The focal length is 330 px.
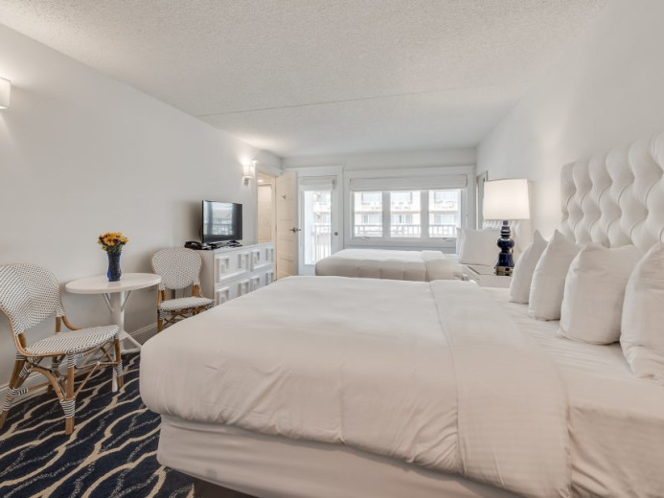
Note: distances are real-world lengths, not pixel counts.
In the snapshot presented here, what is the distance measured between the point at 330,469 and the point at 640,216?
1801 millimetres

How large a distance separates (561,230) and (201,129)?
4.03 m

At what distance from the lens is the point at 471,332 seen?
1.34 metres

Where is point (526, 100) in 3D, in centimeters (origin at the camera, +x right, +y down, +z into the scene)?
(195, -150, 335)

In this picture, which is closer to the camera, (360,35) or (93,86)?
(360,35)

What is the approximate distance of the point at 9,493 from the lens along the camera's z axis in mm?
1389

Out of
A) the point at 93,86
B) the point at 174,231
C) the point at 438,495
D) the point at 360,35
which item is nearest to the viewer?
the point at 438,495

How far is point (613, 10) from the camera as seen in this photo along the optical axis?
1928 millimetres

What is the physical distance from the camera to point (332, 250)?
6499 mm

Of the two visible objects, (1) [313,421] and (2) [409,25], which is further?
(2) [409,25]

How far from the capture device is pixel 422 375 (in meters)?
1.11

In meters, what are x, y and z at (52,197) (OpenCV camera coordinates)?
(-2.13, -0.39, 2.43)

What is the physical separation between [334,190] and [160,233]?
3611 millimetres

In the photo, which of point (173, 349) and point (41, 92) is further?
point (41, 92)

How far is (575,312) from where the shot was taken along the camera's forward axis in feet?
4.55

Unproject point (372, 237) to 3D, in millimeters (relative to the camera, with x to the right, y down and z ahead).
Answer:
(765, -232, 6311)

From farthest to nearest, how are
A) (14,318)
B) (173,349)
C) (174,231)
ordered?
1. (174,231)
2. (14,318)
3. (173,349)

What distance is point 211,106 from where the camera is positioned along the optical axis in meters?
3.66

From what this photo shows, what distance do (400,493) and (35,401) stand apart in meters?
2.44

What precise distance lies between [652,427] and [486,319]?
25.2 inches

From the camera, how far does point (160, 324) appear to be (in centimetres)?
313

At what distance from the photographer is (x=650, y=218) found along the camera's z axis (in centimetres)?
148

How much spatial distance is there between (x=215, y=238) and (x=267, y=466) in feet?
10.8
